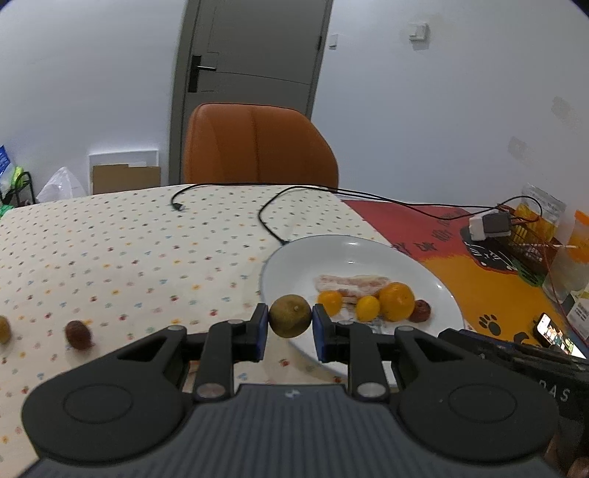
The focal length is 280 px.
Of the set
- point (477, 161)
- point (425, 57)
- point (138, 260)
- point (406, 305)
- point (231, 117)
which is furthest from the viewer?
point (425, 57)

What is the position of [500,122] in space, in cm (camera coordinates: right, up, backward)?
(63.4, 37.6, -58.8)

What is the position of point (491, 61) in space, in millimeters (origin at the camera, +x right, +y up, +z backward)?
(636, 589, -545)

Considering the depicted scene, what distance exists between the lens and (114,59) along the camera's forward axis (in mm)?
1021

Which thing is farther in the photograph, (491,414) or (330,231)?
(330,231)

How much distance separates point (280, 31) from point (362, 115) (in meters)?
0.78

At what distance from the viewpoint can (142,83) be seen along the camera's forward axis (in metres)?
1.19

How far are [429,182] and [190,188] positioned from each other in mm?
837

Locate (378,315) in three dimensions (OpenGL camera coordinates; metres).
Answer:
(0.090, -0.072, -0.269)

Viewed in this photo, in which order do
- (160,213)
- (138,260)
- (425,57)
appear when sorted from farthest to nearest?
(425,57) → (160,213) → (138,260)

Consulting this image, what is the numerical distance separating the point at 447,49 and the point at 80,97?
1832mm

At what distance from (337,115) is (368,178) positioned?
1.518 feet

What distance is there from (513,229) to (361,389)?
681mm

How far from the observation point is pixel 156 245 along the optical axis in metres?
0.32

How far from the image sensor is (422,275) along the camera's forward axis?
30.0 centimetres

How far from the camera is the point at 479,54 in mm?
575

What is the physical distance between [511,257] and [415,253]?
32.3cm

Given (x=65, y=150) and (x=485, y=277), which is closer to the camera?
(x=485, y=277)

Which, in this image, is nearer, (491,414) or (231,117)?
(491,414)

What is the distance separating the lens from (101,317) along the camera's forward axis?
0.673ft

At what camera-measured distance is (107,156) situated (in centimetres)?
129.5

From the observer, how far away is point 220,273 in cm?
29.2

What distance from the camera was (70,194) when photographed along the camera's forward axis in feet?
3.72
